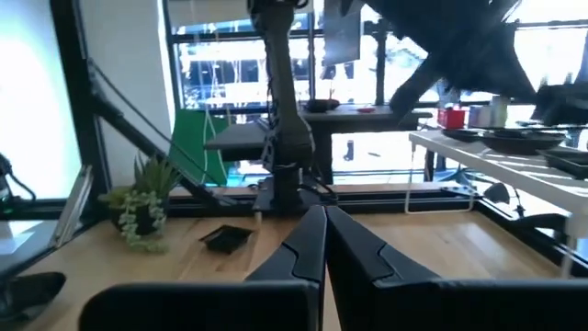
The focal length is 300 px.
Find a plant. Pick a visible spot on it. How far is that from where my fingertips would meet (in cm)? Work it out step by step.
Where the fingertips would meet: pixel (330, 218), depth ≈ 10.9 cm
Plant: pixel (138, 200), depth ≈ 47.4 cm
Forward = object depth - fingertip depth = 47.4 - 10.9 = 36.5 cm
Right of the fingertips ≈ -27.2 cm
Down from the fingertips ≈ 3.5 cm
Total distance = sqrt(forward^2 + right^2 + down^2) = sqrt(36.5^2 + (-27.2)^2 + 3.5^2) = 45.7 cm
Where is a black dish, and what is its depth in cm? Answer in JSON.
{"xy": [534, 142], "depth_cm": 34.0}
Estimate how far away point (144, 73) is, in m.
2.66
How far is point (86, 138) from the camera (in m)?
0.53
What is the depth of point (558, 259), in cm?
38.7
